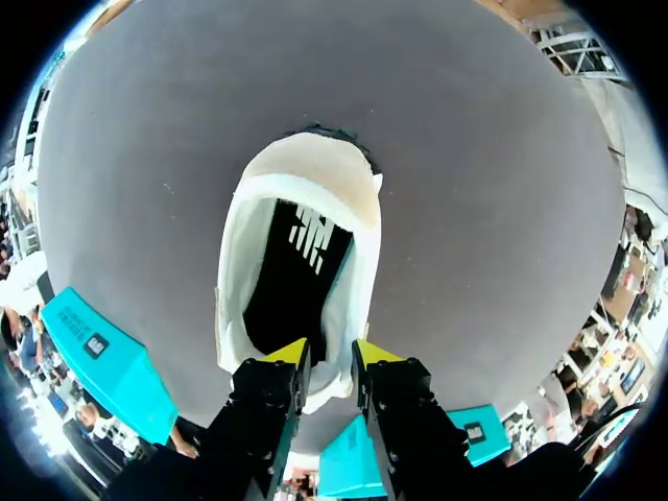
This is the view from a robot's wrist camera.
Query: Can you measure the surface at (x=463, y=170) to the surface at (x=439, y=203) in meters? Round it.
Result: 0.04 m
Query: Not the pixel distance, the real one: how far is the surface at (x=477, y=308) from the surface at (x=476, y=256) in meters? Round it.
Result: Roughly 0.07 m.
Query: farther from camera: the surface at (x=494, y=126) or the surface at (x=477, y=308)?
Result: It would be the surface at (x=477, y=308).
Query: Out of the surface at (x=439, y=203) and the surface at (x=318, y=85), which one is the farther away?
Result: Farther: the surface at (x=439, y=203)
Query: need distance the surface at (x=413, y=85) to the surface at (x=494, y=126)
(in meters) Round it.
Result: Around 0.09 m, point to point.
